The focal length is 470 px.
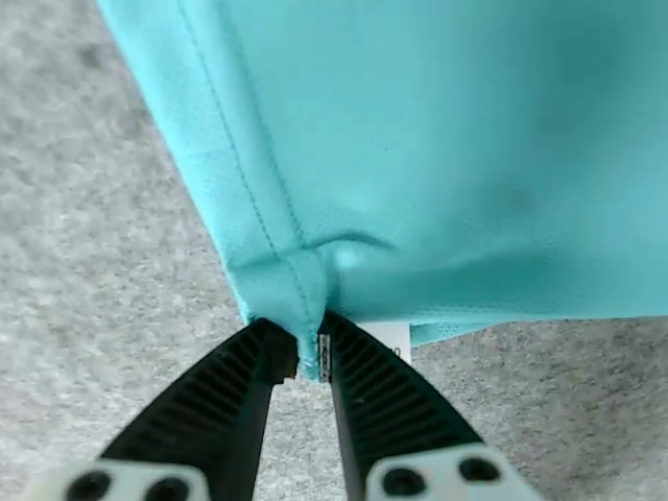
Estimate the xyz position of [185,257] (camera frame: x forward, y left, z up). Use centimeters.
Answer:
(12.5, 3.6, -0.3)

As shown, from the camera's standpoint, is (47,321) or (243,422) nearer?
(243,422)

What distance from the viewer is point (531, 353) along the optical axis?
0.160 metres

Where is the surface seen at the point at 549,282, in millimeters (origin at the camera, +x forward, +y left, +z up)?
(129, -62, -10)

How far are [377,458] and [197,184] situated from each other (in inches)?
2.68

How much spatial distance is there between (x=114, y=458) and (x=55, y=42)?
0.257 ft

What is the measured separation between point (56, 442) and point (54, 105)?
12.7cm

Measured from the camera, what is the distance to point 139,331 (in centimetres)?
14.0

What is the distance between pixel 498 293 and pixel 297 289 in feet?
0.182

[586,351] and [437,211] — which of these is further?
[586,351]

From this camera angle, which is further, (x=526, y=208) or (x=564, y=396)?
(x=564, y=396)

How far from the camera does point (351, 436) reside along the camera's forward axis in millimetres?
86

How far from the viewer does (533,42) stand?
3.77 inches

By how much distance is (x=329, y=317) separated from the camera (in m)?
0.126

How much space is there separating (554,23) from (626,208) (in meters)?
0.051

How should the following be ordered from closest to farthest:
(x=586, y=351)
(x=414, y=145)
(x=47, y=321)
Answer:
1. (x=414, y=145)
2. (x=47, y=321)
3. (x=586, y=351)

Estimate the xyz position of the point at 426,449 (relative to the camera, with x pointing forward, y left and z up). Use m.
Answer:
(0.081, -0.018, -0.035)

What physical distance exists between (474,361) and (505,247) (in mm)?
54

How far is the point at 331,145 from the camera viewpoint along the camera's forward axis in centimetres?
10.5

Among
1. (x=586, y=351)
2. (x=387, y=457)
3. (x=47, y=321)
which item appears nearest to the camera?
(x=387, y=457)

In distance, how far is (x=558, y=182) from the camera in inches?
4.49

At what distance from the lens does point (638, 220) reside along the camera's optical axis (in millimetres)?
119

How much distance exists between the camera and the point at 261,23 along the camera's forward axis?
89mm
